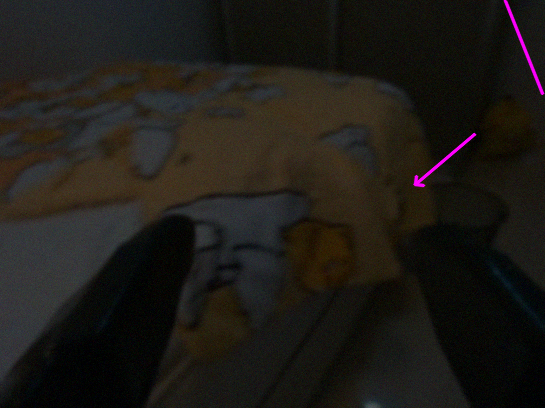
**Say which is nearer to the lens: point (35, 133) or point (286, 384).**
point (286, 384)

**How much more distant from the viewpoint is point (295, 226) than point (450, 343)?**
16.7 inches

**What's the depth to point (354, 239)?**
20.9 inches

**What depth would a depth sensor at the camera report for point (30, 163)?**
23.6 inches

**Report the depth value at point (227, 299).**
15.6 inches

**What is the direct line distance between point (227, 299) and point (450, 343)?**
13.3 inches

